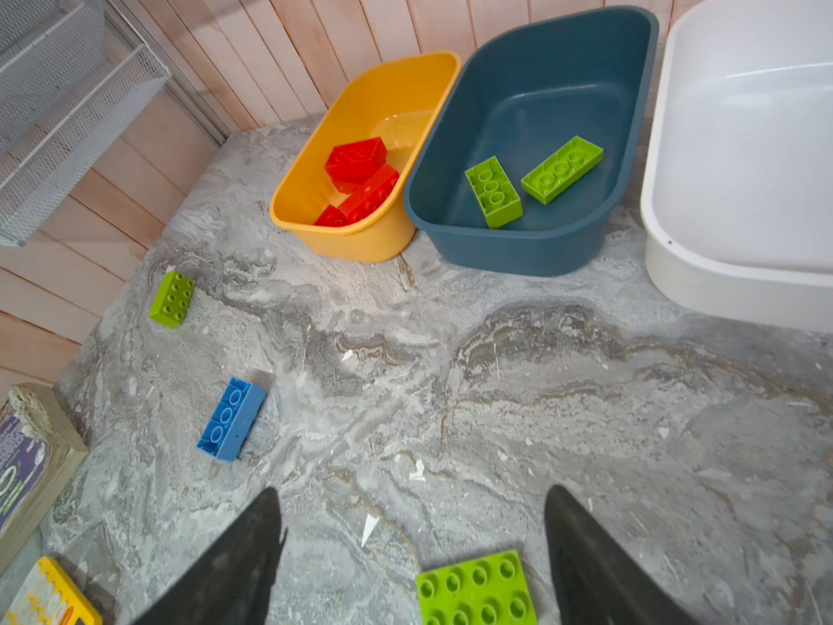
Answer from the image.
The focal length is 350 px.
Operator: If you trim the photo inward from its left edge, which gets cut off first, the lime green lego at (478, 591) or the blue lego at (228, 426)?
Robot: the blue lego
Operator: Holding the gripper still, which way must the blue lego at (228, 426) be shifted, left or right as the camera sees it, to end up at the gripper?
Robot: right
Operator: Swinging the camera to the right, is the dark teal container at (555, 81) lost from view earlier or later than the middle of the current shot?
Robot: later
